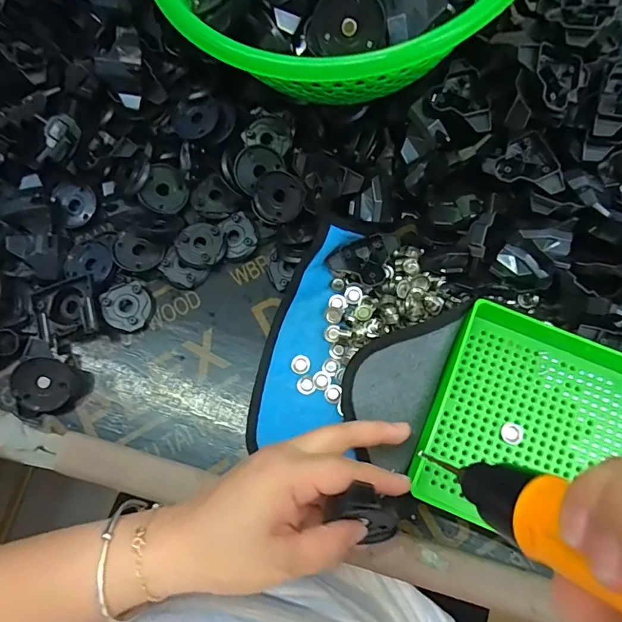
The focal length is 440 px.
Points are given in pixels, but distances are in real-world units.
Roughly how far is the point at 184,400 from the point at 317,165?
216 mm

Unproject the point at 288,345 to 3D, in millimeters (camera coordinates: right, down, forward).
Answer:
(-18, 28, 362)

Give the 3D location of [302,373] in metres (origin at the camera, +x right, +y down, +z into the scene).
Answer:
(-0.007, 0.050, 0.355)

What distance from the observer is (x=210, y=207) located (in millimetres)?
388

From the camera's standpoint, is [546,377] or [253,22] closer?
[253,22]

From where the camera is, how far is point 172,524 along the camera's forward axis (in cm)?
23.8

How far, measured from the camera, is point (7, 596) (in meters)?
0.24

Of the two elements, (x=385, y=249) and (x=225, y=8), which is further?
(x=385, y=249)

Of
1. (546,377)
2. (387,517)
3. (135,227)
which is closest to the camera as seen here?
(387,517)

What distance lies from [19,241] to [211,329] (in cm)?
17.1

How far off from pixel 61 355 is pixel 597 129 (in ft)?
1.47

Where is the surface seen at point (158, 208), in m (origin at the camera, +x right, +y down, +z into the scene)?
(-0.132, -0.089, 0.384)

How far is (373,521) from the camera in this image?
0.27 m

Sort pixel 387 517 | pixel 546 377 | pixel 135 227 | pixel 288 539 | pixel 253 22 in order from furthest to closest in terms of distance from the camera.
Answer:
1. pixel 135 227
2. pixel 546 377
3. pixel 253 22
4. pixel 387 517
5. pixel 288 539

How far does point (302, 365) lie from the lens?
35.7cm

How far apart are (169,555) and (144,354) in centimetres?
17.4

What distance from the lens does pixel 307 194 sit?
0.36 metres

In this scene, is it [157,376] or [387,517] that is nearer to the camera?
[387,517]

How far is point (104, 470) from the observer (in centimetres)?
32.9

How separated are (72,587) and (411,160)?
1.209ft

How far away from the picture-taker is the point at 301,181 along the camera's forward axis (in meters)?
0.36

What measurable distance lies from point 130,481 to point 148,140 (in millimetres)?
285

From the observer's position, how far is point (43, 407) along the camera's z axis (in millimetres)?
334
